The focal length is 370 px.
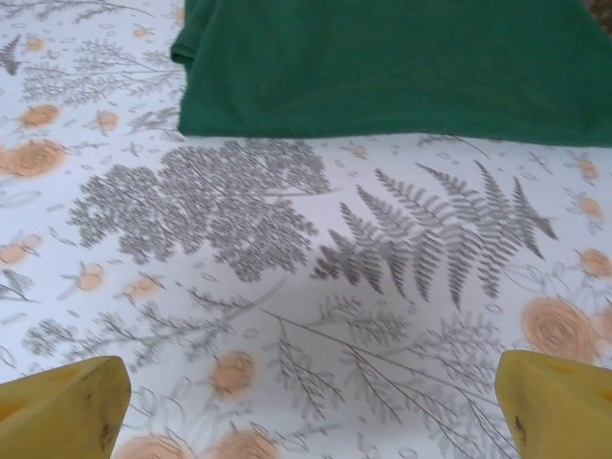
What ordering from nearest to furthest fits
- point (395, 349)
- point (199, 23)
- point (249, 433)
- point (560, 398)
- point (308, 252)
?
point (560, 398), point (249, 433), point (395, 349), point (308, 252), point (199, 23)

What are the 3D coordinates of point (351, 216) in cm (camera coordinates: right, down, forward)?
(2.6, -0.8, 22.9)

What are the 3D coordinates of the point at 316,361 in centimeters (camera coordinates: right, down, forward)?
(0.4, 6.6, 18.4)

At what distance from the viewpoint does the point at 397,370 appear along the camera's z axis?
0.185 meters

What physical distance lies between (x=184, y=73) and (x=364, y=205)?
17.4 centimetres

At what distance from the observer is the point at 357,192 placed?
0.780 feet

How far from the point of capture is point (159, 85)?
0.899 ft

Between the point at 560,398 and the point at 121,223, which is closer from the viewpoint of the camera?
the point at 560,398

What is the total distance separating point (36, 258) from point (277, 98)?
17.1 cm

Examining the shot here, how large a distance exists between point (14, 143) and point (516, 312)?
1.059 ft

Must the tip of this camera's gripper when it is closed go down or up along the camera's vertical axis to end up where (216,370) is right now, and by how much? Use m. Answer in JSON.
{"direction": "down", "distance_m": 0.032}

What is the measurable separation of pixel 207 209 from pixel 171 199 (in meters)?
0.023

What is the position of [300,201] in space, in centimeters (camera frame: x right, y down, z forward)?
(-0.5, -1.7, 23.1)

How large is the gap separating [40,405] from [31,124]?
0.815 feet

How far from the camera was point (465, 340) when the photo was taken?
0.640 feet

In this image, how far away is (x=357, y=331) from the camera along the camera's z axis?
0.193m

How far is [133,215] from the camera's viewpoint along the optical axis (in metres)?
0.218

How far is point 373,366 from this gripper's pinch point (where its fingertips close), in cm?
10.2

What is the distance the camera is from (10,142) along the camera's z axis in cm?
23.8

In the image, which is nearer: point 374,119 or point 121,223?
point 121,223

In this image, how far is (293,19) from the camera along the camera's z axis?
291 millimetres

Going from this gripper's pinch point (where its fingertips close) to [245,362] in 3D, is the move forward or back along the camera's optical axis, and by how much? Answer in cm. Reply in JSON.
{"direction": "forward", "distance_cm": 8.8}

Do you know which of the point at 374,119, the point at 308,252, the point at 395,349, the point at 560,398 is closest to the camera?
the point at 560,398

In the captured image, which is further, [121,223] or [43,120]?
[43,120]

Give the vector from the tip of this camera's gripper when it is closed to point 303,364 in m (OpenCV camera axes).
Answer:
(-0.004, 0.031, 0.090)

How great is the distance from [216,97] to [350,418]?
205 mm

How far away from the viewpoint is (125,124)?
9.96 inches
